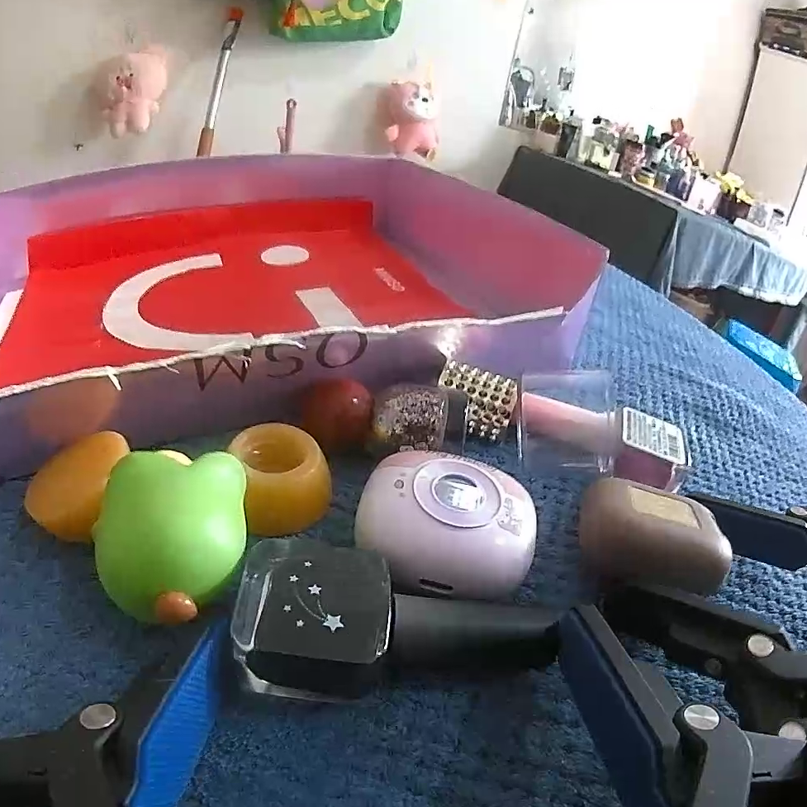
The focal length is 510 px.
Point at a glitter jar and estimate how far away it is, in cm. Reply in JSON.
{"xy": [414, 418], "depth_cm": 16.6}
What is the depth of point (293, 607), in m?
0.11
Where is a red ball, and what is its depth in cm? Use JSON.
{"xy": [339, 414], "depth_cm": 16.7}
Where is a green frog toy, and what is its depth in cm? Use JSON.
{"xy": [170, 534], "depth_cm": 10.3}
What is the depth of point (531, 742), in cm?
11.2
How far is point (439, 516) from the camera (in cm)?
13.4
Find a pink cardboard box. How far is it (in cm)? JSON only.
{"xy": [253, 381], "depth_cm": 15.9}
